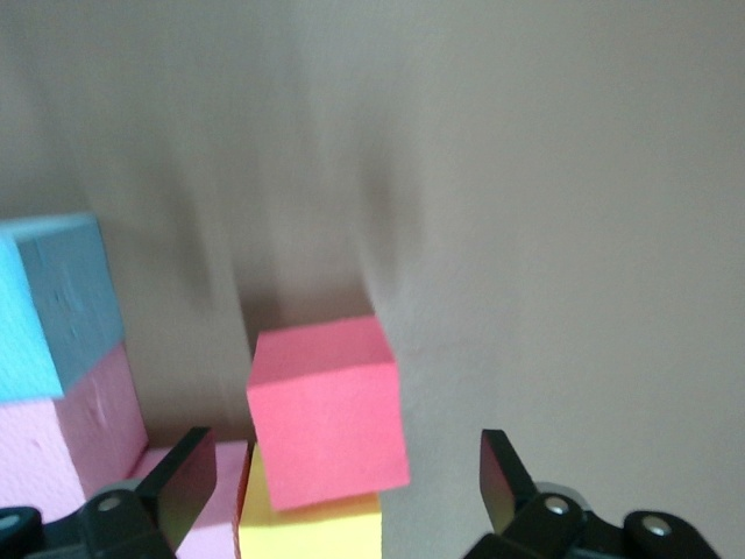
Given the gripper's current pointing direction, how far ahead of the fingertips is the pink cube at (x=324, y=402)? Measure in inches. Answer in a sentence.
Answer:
The approach depth from the fingertips to the pink cube at (x=324, y=402) is about 0.2 inches.
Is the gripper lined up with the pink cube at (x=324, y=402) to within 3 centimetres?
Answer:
Yes.
